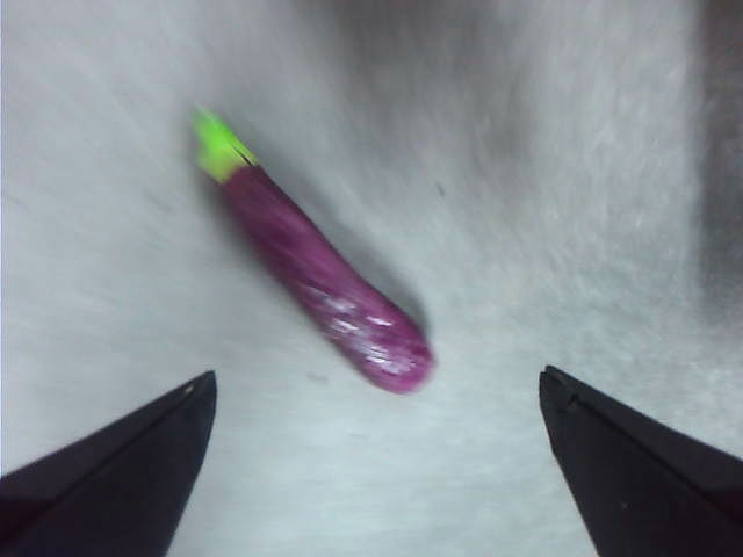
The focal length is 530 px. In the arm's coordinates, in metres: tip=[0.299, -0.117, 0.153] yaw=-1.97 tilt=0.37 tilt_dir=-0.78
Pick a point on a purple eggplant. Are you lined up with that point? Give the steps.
Purple eggplant: pixel (373, 331)
Spot straight below the gripper: (345, 333)
Gap right in the image ≈ 0.014 m
Gap up in the image ≈ 0.001 m
Image right, in the arm's axes = (cos(yaw), sin(yaw)) = (cos(-1.97), sin(-1.97)) = (-0.389, -0.921)
Image up, in the arm's axes = (-sin(yaw), cos(yaw)) = (0.921, -0.389)
Move = gap right · image right + gap up · image up = 0.014 · (-0.389, -0.921) + 0.001 · (0.921, -0.389) = (-0.005, -0.013) m
Target = tip + move = (0.299, -0.117) + (-0.005, -0.013) = (0.294, -0.130) m
Length of the move = √((-0.005)² + (-0.013)²) = 0.014 m
Lined up (within 0.02 m)? 0.014 < 0.02, so yes
